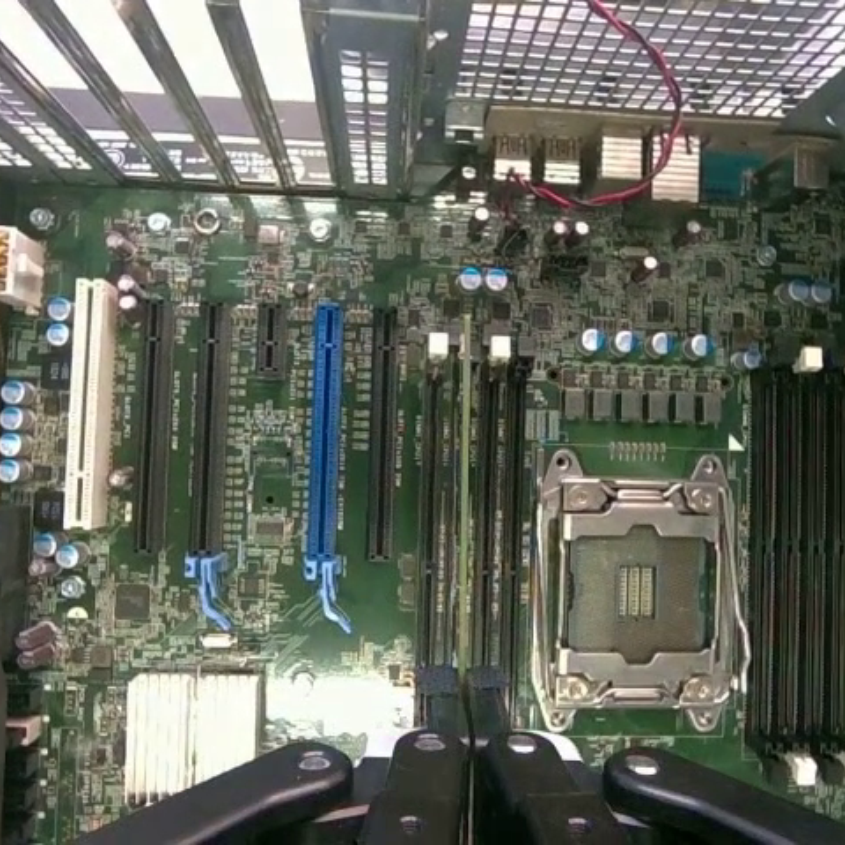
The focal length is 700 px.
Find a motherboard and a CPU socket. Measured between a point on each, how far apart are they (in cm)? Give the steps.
Motherboard: pixel (340, 448), depth ≈ 25.3 cm
CPU socket: pixel (636, 590), depth ≈ 25.5 cm
Gap in the image plane ≈ 12.1 cm
Depth gap = 25.5 - 25.3 = 0.2 cm
Distance = √(gap in the image plane² + depth gap²) = √(12.1² + 0.2²) = 12.1 cm
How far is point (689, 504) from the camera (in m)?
0.255
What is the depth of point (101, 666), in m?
0.242
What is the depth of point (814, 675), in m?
0.256
